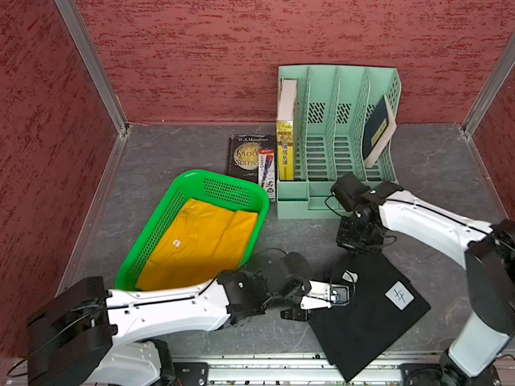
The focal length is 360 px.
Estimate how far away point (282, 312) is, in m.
0.723
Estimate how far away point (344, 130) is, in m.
1.189
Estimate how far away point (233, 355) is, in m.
0.802
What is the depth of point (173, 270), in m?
0.876
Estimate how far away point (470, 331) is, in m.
0.582
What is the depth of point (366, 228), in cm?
73.6
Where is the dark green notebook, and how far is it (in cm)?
(378, 129), 104.2 cm
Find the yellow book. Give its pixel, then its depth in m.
(285, 118), 0.871 m
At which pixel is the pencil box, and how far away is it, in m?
(267, 158), 1.093 m
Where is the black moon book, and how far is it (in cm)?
(243, 148), 114.0 cm
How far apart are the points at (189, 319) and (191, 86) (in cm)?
79.8
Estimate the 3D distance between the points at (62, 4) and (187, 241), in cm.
67.3
